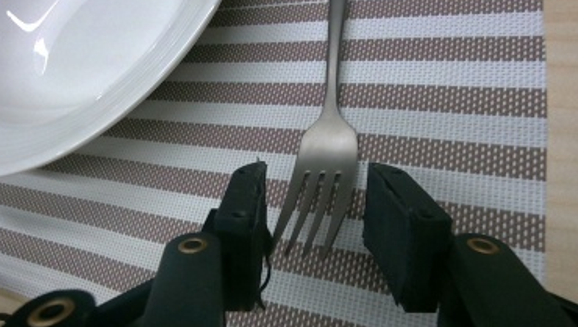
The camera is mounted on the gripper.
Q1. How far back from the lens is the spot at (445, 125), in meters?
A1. It's 0.124 metres away.

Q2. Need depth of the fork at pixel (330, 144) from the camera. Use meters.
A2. 0.131 metres or so.

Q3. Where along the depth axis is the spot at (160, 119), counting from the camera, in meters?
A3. Depth: 0.169 metres.

